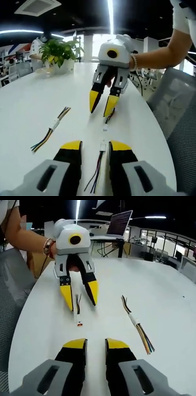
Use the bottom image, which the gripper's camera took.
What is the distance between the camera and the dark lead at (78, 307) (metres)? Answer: 0.209m.
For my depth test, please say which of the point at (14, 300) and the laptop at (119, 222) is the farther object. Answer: The laptop at (119, 222).
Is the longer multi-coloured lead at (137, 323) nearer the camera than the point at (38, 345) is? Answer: No.
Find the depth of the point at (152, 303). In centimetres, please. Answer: 23.5cm.
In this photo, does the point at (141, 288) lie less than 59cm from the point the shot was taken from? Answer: Yes.
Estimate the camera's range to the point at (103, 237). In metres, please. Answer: 0.559m.
